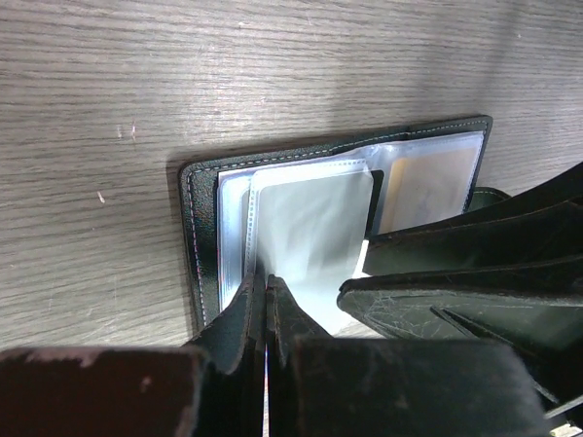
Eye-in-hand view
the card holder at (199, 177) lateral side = left
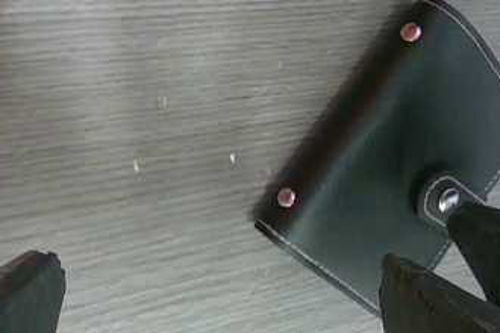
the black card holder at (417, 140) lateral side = right
